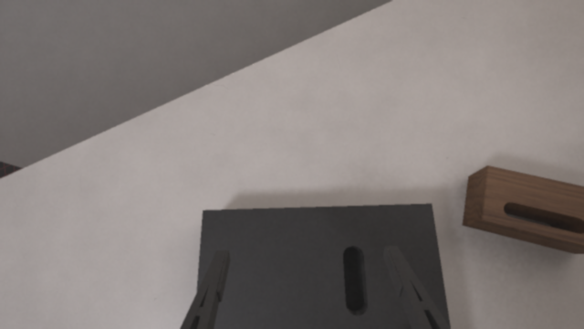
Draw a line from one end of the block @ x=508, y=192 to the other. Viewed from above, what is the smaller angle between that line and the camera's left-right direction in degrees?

16

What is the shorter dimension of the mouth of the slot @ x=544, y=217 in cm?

0.9

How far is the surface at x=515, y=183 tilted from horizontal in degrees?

0

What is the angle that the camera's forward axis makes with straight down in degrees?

18

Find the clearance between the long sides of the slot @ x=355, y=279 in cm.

1.2

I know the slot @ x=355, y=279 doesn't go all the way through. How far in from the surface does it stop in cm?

1.7

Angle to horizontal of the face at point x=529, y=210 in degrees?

88

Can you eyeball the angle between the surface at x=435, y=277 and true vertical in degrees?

90

